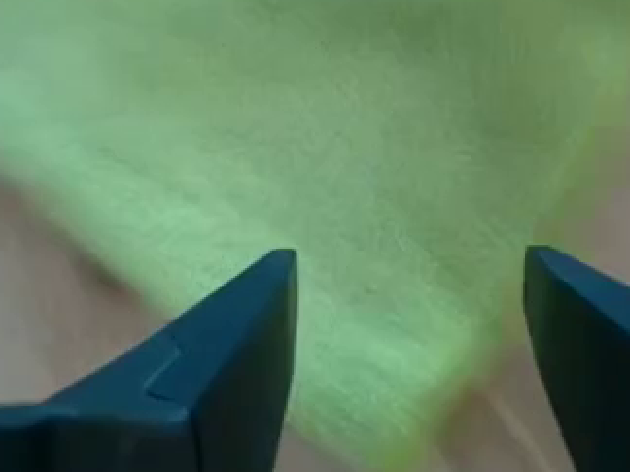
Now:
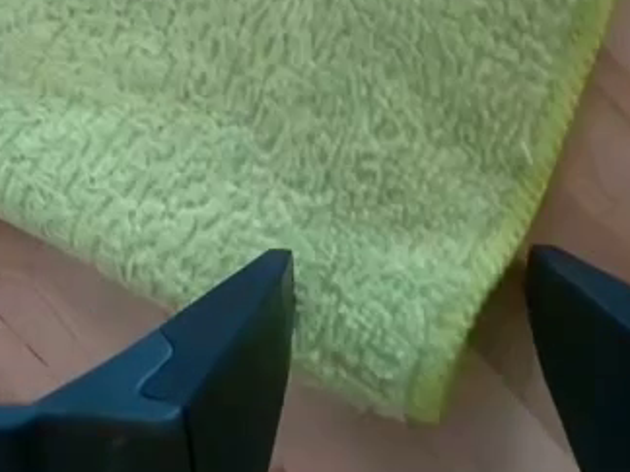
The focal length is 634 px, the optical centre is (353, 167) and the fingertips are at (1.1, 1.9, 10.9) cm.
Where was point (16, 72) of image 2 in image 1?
[151, 169]
